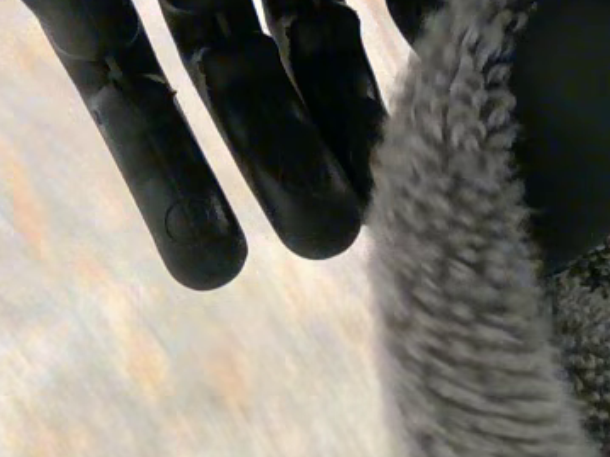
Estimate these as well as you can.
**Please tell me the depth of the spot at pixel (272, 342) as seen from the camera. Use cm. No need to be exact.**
56 centimeters

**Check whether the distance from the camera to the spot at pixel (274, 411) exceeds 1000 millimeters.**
No

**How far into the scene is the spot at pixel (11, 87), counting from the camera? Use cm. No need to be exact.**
61 centimeters

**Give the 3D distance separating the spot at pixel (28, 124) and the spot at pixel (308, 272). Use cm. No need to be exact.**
27 centimeters

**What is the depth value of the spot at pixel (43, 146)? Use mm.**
598 millimeters

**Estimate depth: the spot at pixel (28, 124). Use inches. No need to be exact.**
24 inches

